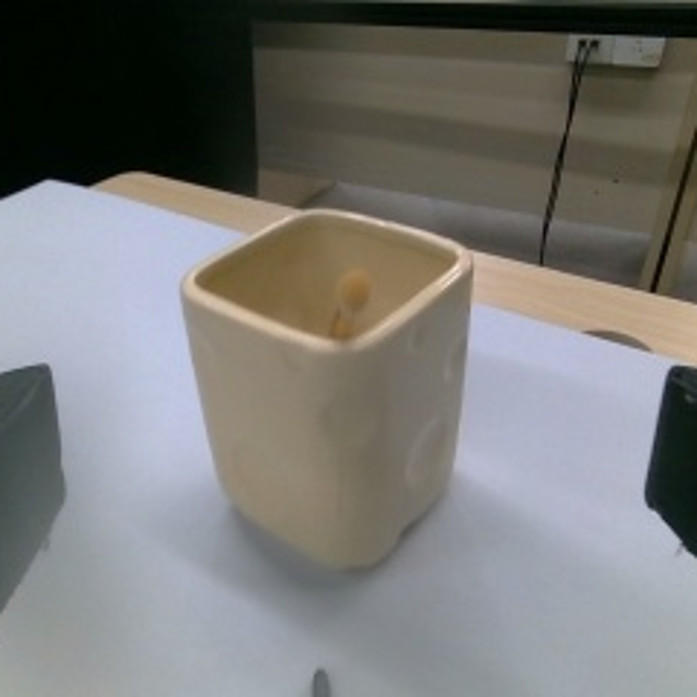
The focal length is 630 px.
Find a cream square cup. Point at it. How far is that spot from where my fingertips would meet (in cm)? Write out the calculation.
Where the fingertips would meet: at (347, 383), depth ≈ 11.2 cm
Cream square cup: at (332, 381), depth ≈ 18.3 cm
Forward = object depth - fingertip depth = 18.3 - 11.2 = 7.1 cm
Right of the fingertips ≈ 0.1 cm
Down from the fingertips ≈ 0.4 cm
Straight-line distance = sqrt(forward^2 + right^2 + down^2) = sqrt(7.1^2 + 0.1^2 + 0.4^2) = 7.1 cm
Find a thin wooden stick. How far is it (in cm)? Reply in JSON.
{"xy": [349, 303], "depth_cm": 26.1}
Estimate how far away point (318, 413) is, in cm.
19.2
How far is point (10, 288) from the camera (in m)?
0.459
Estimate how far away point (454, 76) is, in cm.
140.7
